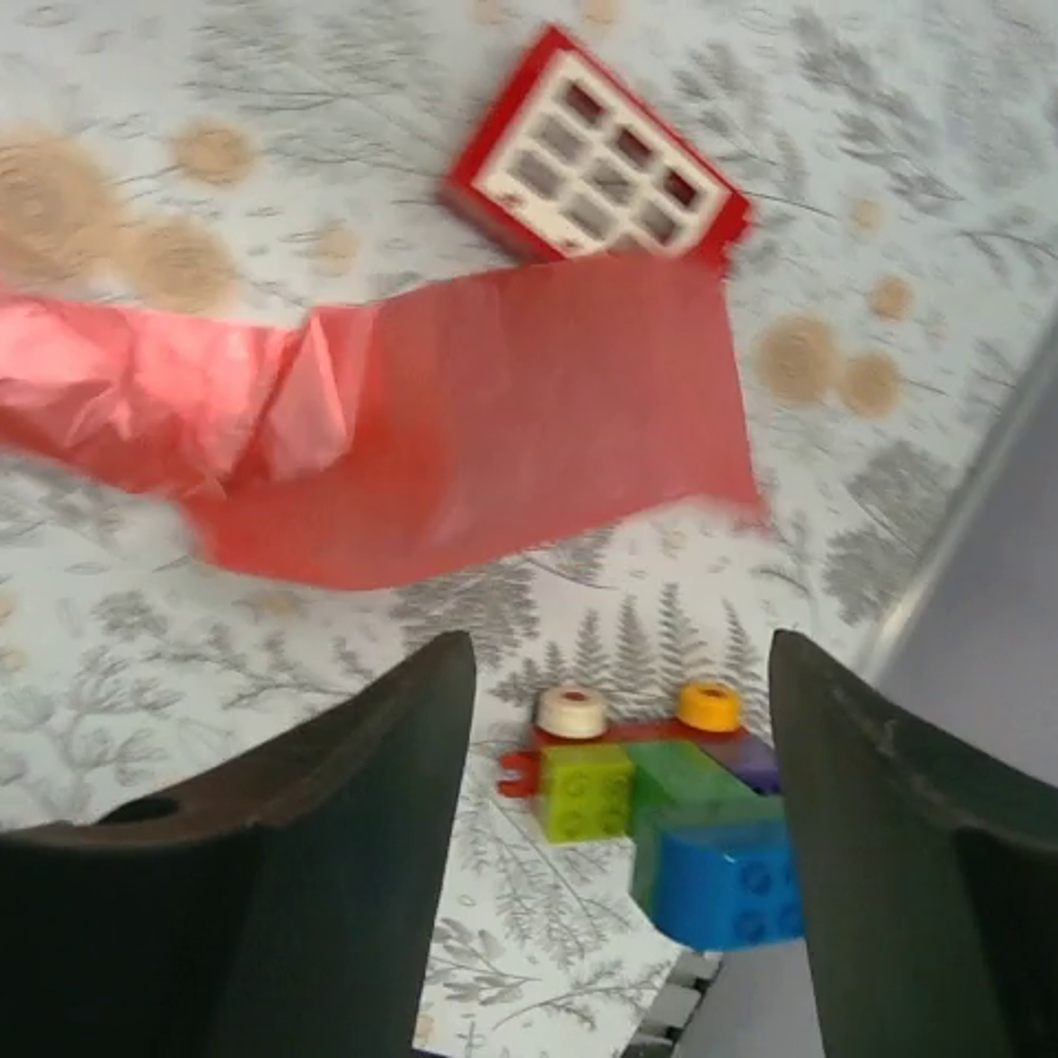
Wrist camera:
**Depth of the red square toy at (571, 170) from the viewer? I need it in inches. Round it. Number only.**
12

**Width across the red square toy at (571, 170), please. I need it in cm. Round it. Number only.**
8

